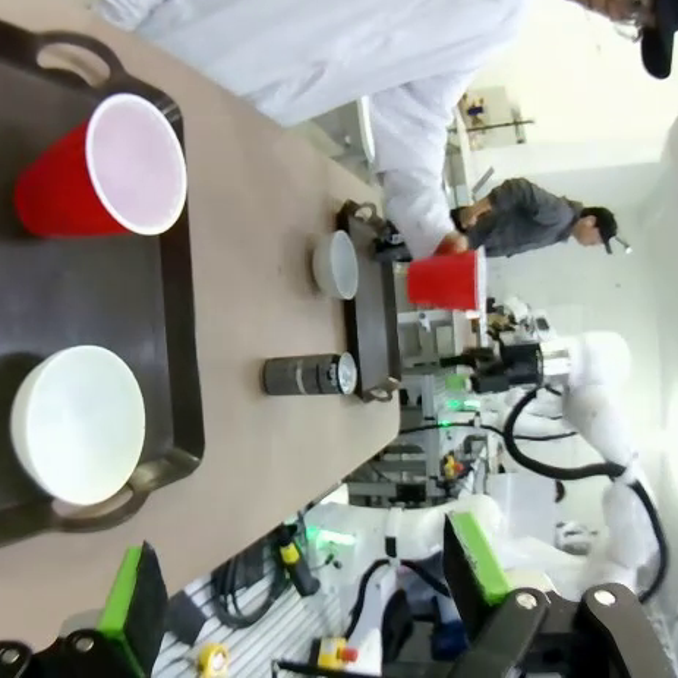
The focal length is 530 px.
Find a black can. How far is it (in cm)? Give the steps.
Pixel: (325, 374)
Edge pixels: (262, 377), (356, 372)
Size in pixels = √((356 - 262)² + (377 - 372)²) = 94 px
True size ≈ 12.4 cm
Depth = focal length · true size / size in pixels = 530 · 12.4 / 94 = 69.9 cm
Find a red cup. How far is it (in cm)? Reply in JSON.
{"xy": [110, 158], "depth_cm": 37.9}
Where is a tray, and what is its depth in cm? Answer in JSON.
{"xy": [12, 297], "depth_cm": 37.9}
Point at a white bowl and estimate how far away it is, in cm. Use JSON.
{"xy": [78, 410], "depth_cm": 37.3}
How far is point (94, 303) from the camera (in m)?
0.459
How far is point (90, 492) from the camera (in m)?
0.366
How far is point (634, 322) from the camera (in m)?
4.122
